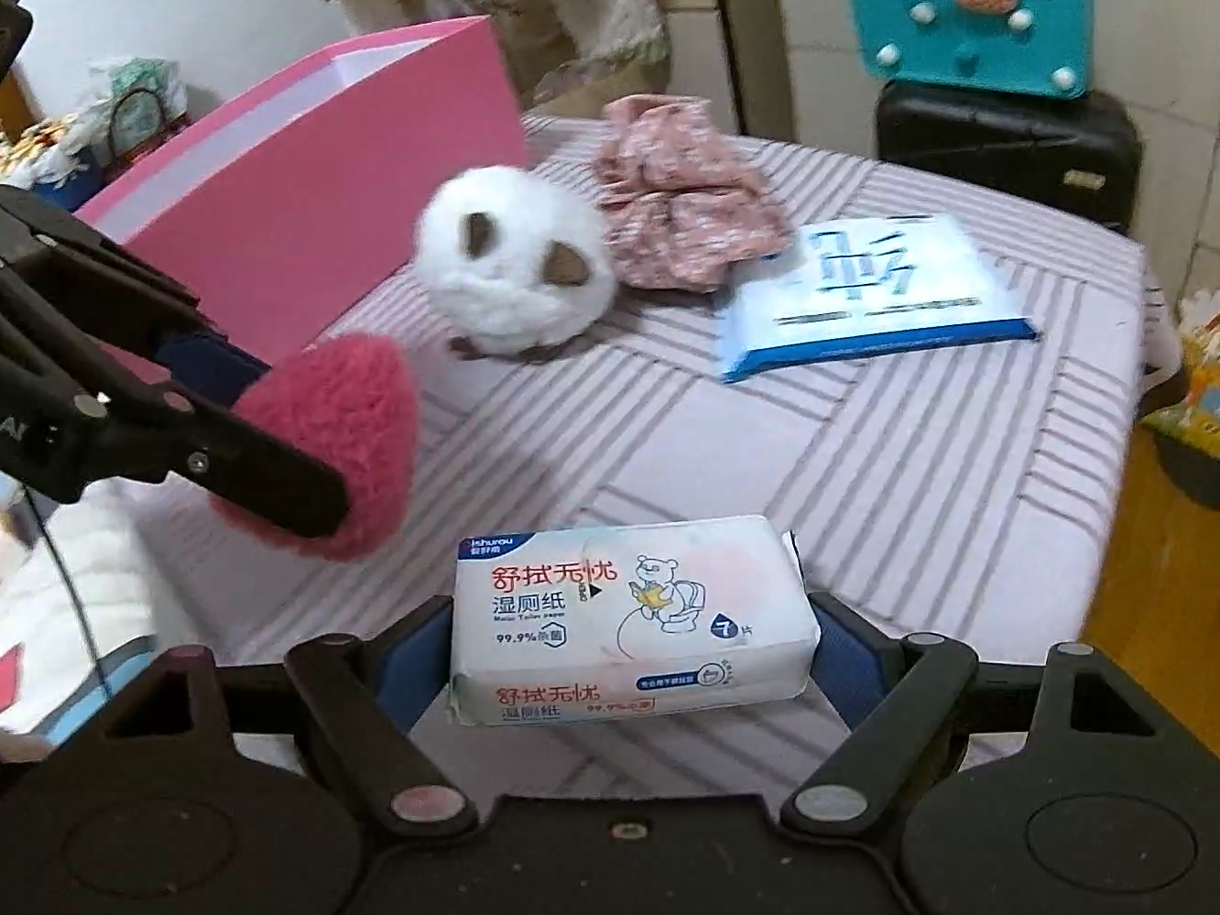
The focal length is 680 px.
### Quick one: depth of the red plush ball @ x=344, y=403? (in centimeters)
15.2 cm or so.

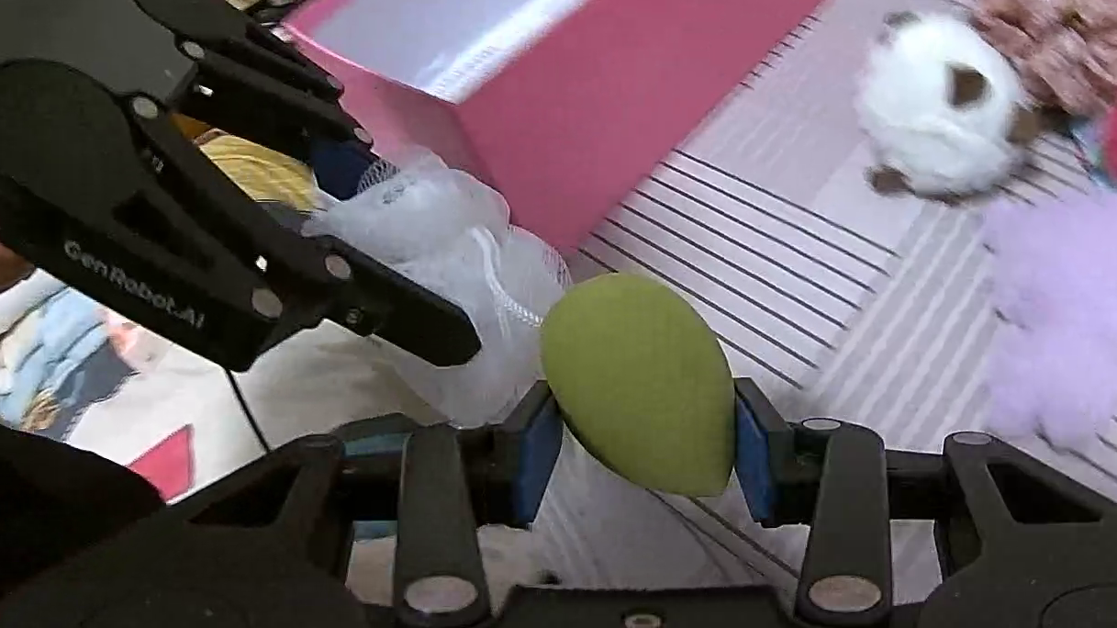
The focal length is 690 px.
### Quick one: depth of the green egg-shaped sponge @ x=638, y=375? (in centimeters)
13.6 cm or so.

